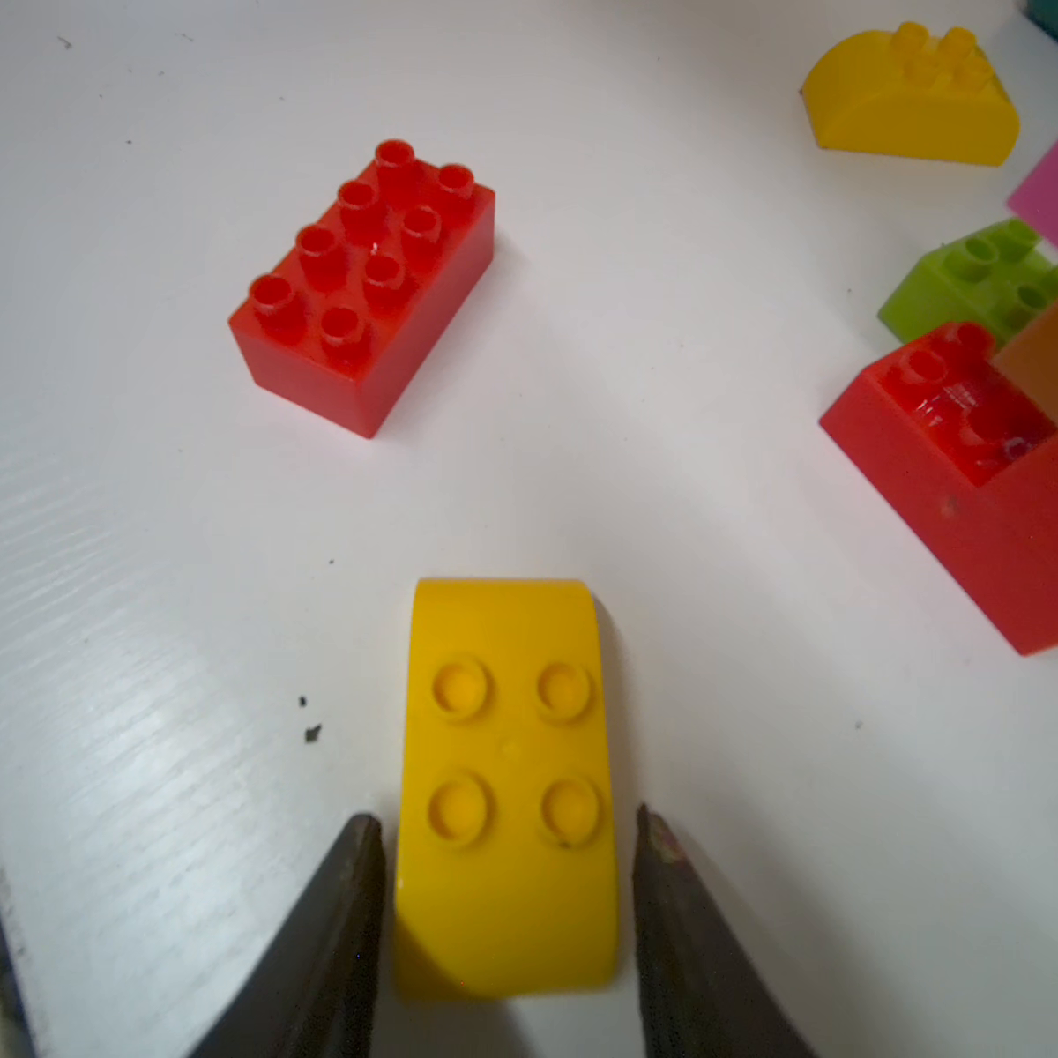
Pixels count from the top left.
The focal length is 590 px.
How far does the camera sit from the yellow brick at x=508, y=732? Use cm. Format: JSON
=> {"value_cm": 9.0}
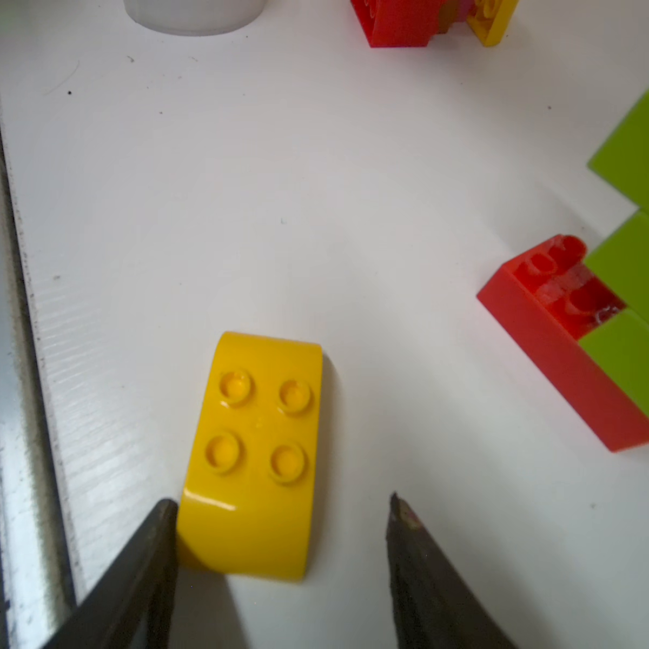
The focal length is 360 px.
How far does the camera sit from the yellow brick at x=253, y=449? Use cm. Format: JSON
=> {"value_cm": 9.4}
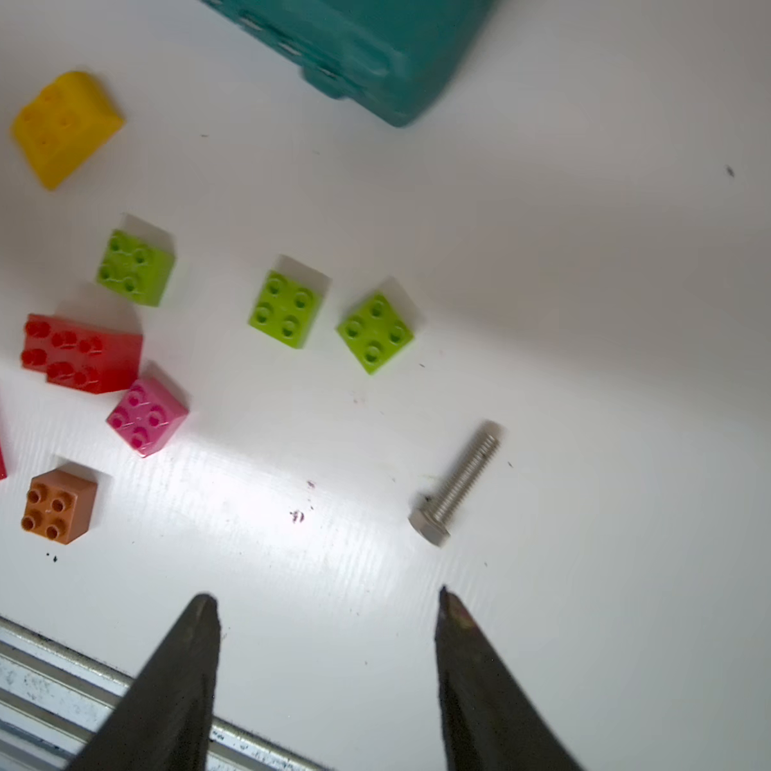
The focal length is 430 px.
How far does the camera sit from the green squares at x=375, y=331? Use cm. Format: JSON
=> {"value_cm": 23.6}
